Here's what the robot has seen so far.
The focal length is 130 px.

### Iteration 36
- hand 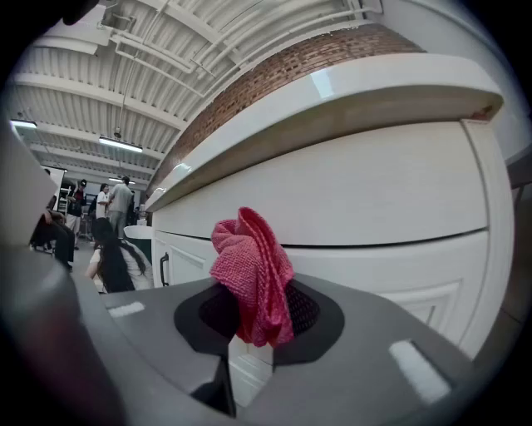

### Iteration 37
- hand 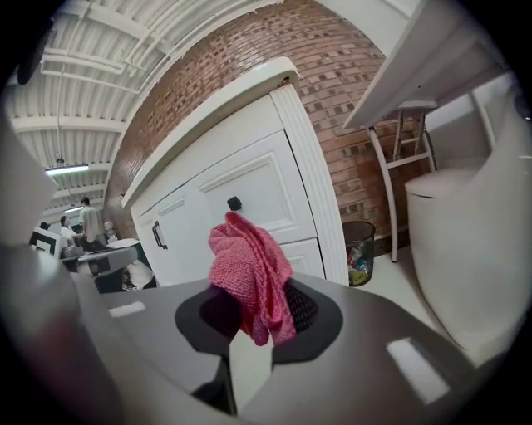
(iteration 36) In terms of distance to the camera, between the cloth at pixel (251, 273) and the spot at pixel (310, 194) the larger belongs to the spot at pixel (310, 194).
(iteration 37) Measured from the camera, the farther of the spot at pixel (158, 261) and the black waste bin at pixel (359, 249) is the black waste bin at pixel (359, 249).
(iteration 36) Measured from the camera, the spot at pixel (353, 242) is eight centimetres away.
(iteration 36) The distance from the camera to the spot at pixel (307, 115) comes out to eight centimetres.
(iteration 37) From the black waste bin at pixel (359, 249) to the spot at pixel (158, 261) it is one hundred eight centimetres.
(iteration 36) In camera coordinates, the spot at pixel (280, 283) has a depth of eight centimetres.
